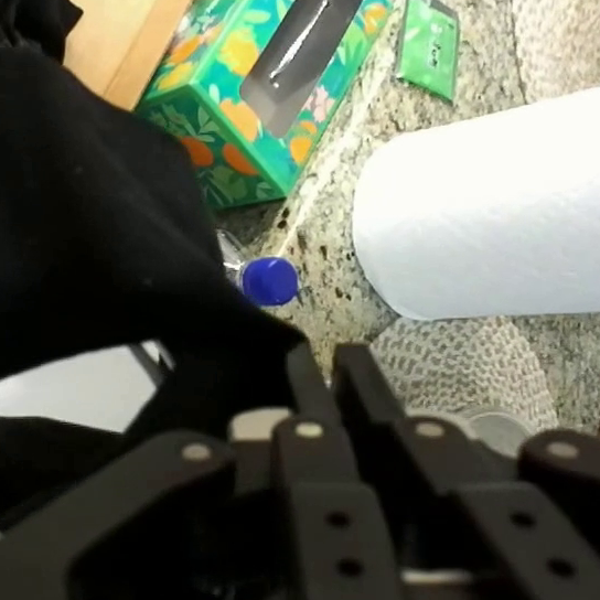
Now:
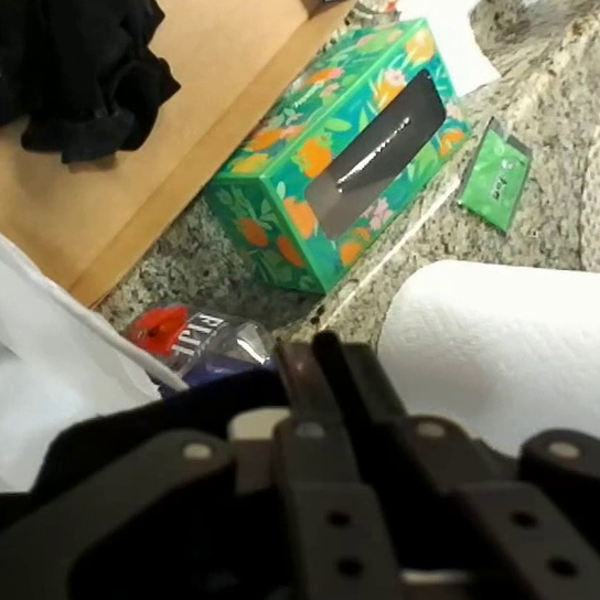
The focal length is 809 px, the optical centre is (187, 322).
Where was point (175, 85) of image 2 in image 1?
[77, 10]
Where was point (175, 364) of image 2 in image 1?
hidden
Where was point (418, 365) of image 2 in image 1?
[396, 242]
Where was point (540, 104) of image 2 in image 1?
out of view
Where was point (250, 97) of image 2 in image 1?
[159, 16]
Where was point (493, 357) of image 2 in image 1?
[476, 210]
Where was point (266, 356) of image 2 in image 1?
[242, 263]
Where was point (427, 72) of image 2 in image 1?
out of view
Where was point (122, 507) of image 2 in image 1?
on the gripper
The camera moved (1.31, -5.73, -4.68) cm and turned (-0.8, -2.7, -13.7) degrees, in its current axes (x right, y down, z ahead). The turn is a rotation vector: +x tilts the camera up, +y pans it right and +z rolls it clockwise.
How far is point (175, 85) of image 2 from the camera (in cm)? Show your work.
Match in image 1: (77, 10)
Lens distortion: small
Corrected for the turn = (77, 10) rotated by (0.8, 2.7, 13.7) degrees = (193, -15)
Parallax in y = -15 - 85 = -100 px
Pixels from centre = -15 - 322 = -337 px
Depth = (focal length * move down - pixels from centre * move ahead) / parallax = (809 * (-5.73) - (-337) * (-4.68)) / (-100) = (-4635.57 - 1577.16) / (-100) = -6212.73 / (-100) = 62.1 cm
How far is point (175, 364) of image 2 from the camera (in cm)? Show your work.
Match in image 1: hidden, so can't triangulate
Estimated depth: about 59.4 cm
